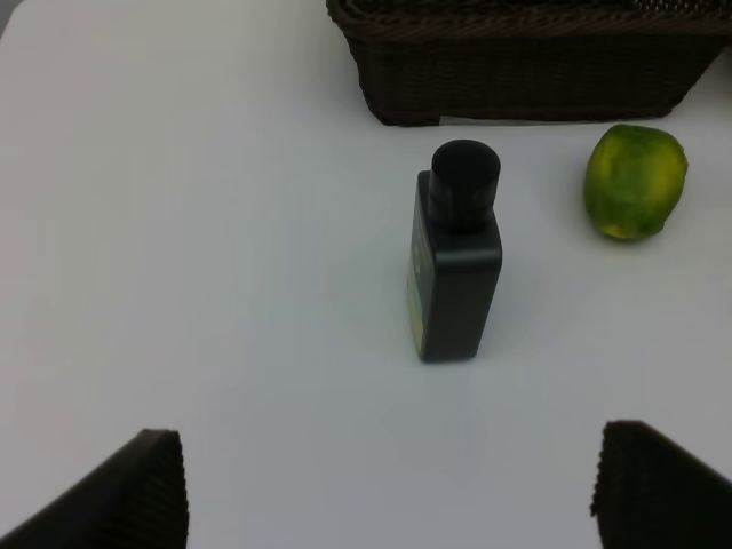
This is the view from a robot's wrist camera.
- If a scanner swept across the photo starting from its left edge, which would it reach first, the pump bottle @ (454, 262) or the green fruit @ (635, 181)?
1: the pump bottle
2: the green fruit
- 1
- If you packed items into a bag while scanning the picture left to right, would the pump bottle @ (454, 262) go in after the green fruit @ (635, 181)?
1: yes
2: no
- 2
